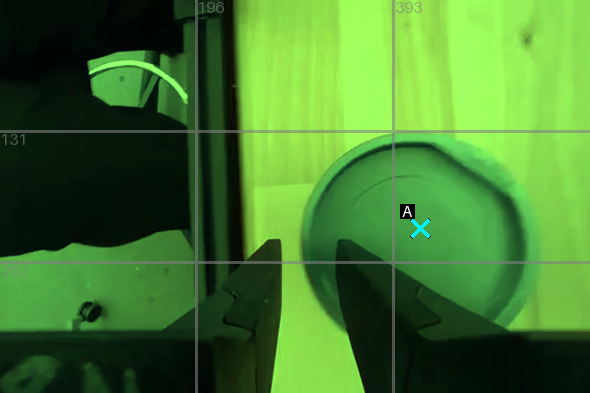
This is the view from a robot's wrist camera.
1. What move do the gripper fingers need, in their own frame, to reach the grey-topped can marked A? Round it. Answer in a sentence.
Move the gripper 3 centimeters right, 1 centimeter up and 0 centimeters back.
